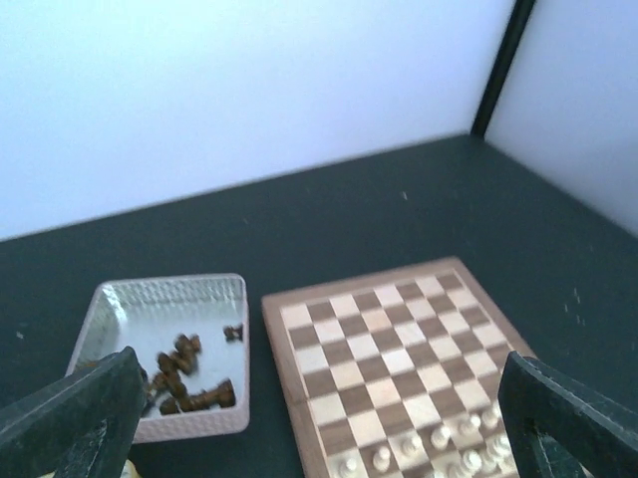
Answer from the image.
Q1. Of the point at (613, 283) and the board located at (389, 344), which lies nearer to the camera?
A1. board located at (389, 344)

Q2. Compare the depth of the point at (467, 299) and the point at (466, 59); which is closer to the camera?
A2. point at (467, 299)

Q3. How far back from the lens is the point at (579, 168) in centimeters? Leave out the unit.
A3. 77.8

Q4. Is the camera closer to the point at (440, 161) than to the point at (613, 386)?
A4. nope

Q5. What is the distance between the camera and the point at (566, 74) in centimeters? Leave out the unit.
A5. 75.3

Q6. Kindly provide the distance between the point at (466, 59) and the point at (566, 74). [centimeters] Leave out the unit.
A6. 19.3

